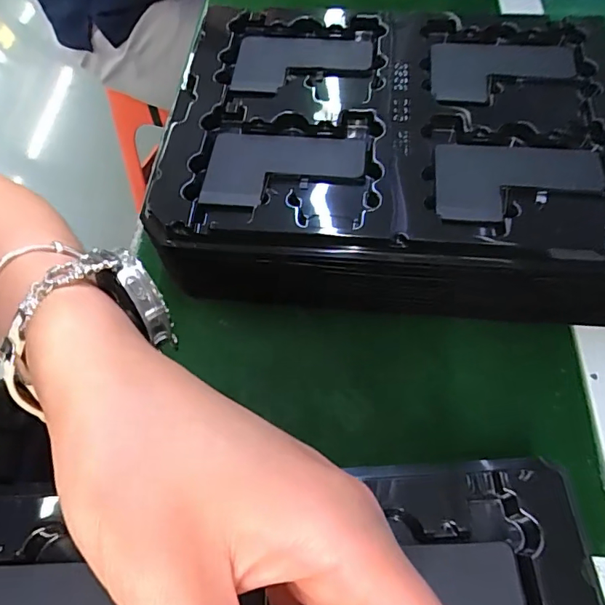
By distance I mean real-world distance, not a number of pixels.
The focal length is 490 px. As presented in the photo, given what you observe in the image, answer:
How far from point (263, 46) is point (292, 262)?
0.18m

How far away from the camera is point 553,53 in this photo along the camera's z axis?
13.44 inches

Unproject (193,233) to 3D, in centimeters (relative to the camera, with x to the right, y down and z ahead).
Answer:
(-6.1, -3.9, 27.4)

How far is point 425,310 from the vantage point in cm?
31.4

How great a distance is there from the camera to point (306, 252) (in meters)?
0.28

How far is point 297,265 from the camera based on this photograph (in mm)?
285

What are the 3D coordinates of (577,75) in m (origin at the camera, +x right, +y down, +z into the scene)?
(0.186, -0.153, 0.330)

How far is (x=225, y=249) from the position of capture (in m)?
0.28

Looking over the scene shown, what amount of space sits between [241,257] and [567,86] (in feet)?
0.81

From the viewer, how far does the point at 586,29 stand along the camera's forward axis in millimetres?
337

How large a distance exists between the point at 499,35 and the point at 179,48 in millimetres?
529

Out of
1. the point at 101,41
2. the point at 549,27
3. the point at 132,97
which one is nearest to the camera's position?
the point at 549,27

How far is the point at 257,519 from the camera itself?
11.3cm

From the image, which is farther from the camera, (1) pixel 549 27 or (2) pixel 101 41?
(2) pixel 101 41

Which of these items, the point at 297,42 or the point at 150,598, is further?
the point at 297,42

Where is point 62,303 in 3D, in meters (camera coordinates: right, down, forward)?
(-0.081, 0.000, 0.166)

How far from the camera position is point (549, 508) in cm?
20.1

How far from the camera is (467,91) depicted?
1.048 ft

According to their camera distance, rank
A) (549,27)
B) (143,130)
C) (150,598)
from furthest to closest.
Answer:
1. (143,130)
2. (549,27)
3. (150,598)

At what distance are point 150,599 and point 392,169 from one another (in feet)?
0.80

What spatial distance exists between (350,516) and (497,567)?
119 millimetres

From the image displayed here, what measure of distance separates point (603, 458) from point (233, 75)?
1.090 feet

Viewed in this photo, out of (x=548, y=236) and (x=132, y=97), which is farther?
(x=132, y=97)
